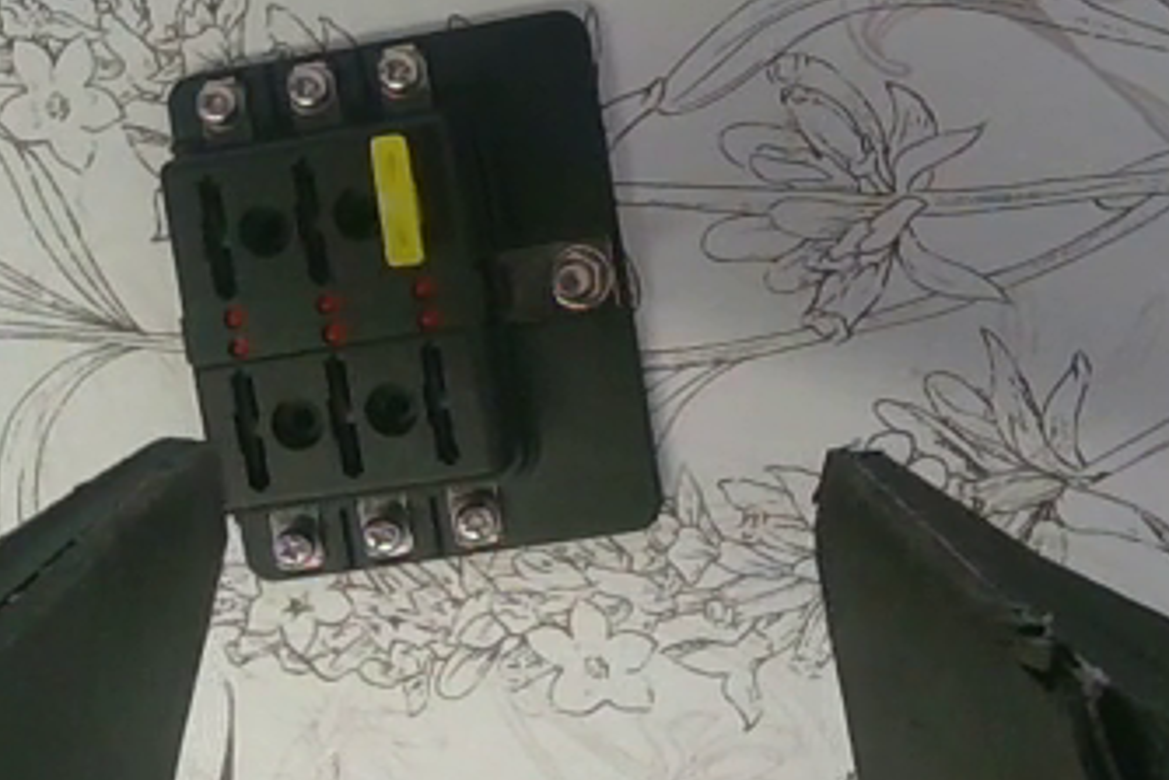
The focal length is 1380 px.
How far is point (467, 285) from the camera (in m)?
0.210
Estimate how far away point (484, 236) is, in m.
0.217
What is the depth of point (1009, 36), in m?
0.219
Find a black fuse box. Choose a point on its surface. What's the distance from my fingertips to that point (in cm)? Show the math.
Where the fingertips would meet: pixel (486, 479), depth ≈ 14.9 cm
Black fuse box: pixel (393, 208), depth ≈ 20.0 cm
Ahead = object depth - fingertip depth = 20.0 - 14.9 = 5.1 cm
Right of the fingertips ≈ -1.6 cm
Down from the fingertips ≈ -3.3 cm
Straight-line distance = sqrt(ahead^2 + right^2 + down^2) = sqrt(5.1^2 + (-1.6)^2 + (-3.3)^2) = 6.3 cm
